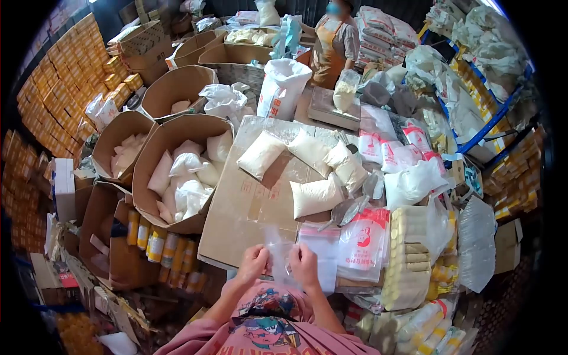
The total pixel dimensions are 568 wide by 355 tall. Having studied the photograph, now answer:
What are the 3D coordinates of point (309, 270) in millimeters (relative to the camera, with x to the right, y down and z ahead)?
(75, 219, 370)

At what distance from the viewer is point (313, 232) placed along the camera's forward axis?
2.689ft

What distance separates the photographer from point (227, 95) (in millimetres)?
1294

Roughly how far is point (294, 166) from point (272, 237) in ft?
1.98

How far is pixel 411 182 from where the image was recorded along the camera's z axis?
788 millimetres

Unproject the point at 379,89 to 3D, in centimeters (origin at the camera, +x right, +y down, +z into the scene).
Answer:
(114.8, -96.0, 164.3)

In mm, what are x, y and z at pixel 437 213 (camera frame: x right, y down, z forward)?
(904, 218, 707)

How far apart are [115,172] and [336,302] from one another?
2.34 meters

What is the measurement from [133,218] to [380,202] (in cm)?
161.0

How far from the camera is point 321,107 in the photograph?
1.08 m

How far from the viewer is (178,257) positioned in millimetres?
1030

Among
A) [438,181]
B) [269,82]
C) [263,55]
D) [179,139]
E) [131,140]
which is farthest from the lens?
[263,55]

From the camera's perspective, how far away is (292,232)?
0.85 meters

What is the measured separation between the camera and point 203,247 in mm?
789

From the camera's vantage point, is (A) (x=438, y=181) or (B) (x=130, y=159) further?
(B) (x=130, y=159)

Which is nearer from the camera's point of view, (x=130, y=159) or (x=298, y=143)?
(x=298, y=143)

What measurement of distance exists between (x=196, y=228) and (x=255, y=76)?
4.455 feet

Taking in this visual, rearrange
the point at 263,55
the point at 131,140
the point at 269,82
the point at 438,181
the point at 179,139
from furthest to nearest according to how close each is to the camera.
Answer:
the point at 263,55 → the point at 131,140 → the point at 179,139 → the point at 269,82 → the point at 438,181

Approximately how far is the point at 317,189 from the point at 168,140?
3.736ft

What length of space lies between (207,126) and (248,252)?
1457 mm

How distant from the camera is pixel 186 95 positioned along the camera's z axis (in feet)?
6.01

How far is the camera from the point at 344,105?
3.405 ft

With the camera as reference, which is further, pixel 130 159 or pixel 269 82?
pixel 130 159
